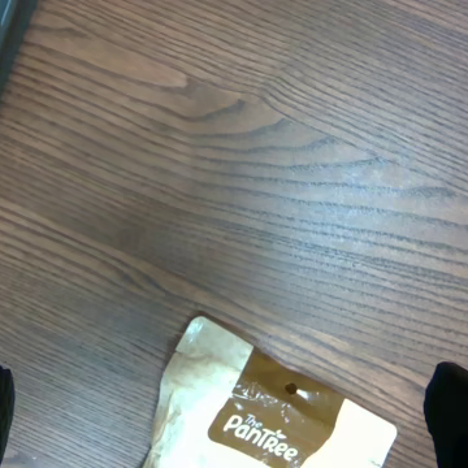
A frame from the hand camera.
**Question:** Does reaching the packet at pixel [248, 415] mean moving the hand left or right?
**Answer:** Looks like right.

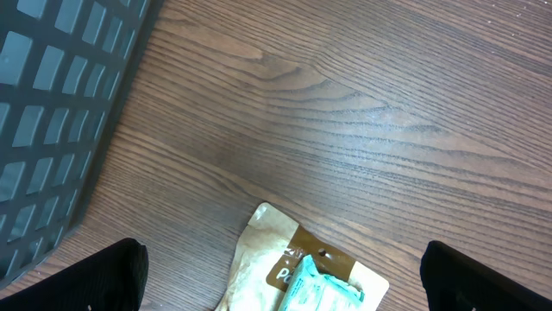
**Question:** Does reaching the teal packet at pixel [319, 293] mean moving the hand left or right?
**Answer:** Looks like right.

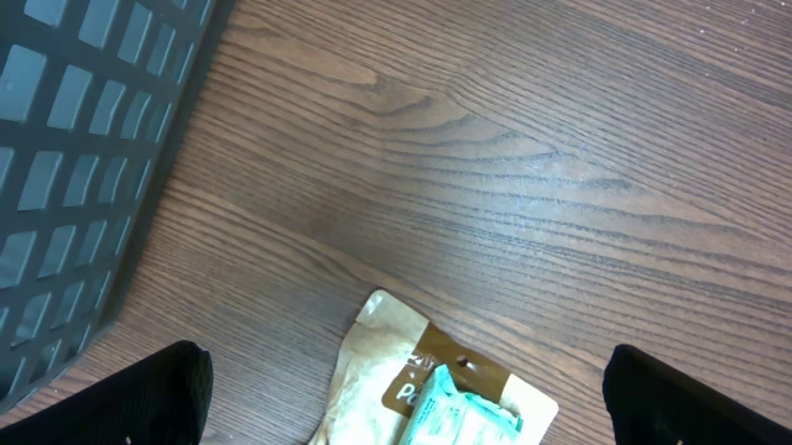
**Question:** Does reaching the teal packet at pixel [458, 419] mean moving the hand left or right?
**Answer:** Looks like right.

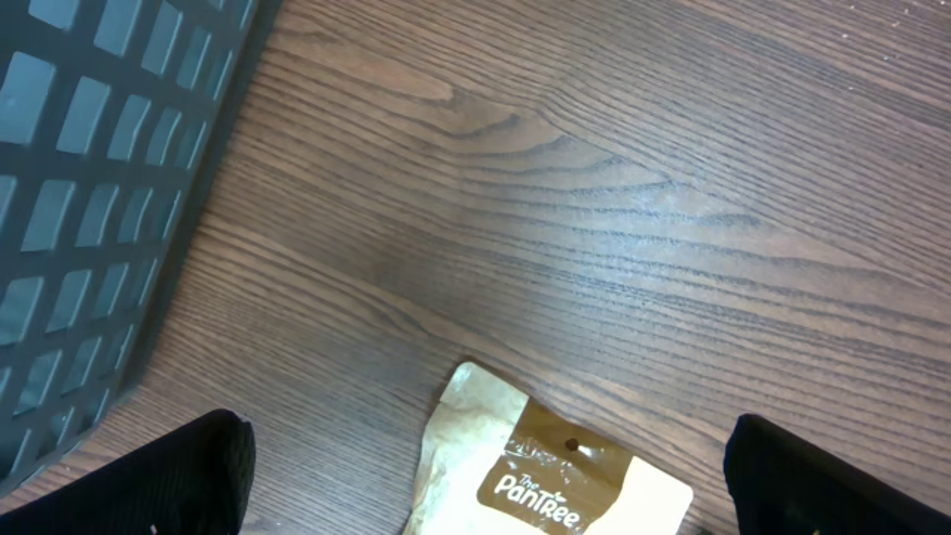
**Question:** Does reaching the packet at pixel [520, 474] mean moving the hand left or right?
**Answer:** Looks like right.

